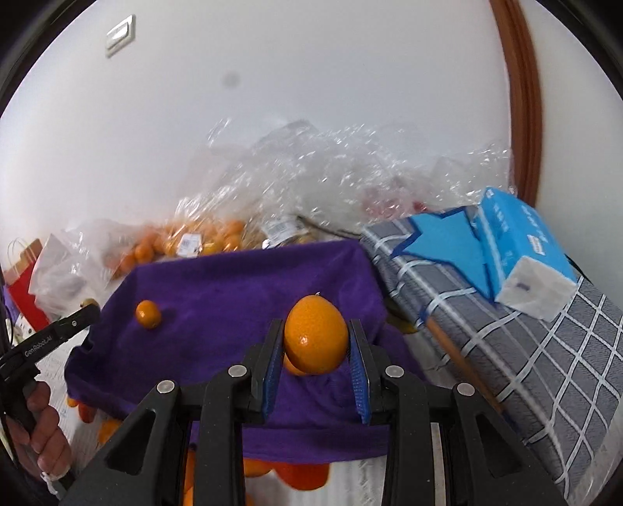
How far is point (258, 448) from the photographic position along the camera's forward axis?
110 millimetres

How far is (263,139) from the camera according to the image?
0.353m

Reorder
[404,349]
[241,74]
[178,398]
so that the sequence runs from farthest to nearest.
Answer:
1. [241,74]
2. [404,349]
3. [178,398]

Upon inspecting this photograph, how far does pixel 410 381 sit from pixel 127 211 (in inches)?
23.60

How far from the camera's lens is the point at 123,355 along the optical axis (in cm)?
19.3

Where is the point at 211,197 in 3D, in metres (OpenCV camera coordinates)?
(-0.180, -0.115, 0.374)

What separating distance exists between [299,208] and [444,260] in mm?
207

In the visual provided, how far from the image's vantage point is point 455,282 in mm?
181

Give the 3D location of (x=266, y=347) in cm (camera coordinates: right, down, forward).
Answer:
(-2.0, 3.3, 9.2)

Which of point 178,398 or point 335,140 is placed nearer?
point 178,398

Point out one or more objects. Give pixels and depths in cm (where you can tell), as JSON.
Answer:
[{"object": "blue tissue pack", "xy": [522, 253], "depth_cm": 13.7}, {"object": "large orange", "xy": [315, 339], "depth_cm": 10.1}, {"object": "small orange", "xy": [148, 313], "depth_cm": 21.7}, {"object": "folded grey checked cloth", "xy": [526, 350]}, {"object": "red bag", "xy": [21, 288]}]

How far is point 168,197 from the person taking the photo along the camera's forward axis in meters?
0.400

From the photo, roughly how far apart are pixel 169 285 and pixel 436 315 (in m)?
0.309

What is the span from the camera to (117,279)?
0.331 m

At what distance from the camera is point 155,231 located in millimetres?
393

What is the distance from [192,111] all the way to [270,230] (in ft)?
0.903

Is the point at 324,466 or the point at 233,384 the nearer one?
the point at 233,384

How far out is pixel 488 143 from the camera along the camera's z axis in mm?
338
